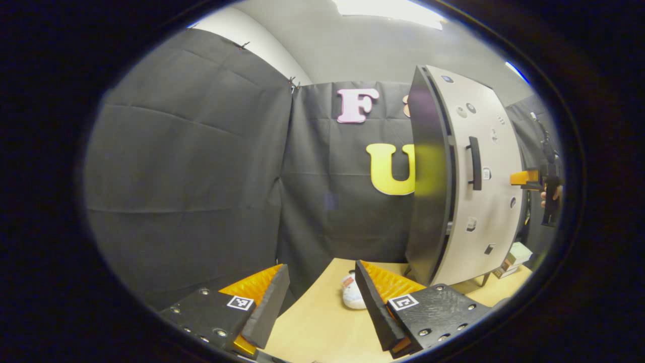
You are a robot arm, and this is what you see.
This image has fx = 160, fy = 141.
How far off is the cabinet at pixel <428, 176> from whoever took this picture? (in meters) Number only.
0.485

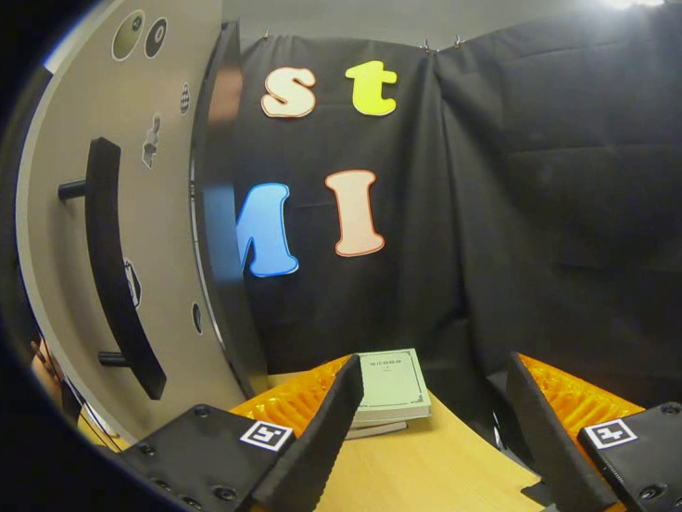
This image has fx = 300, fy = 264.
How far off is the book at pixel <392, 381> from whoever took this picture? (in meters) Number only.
0.564

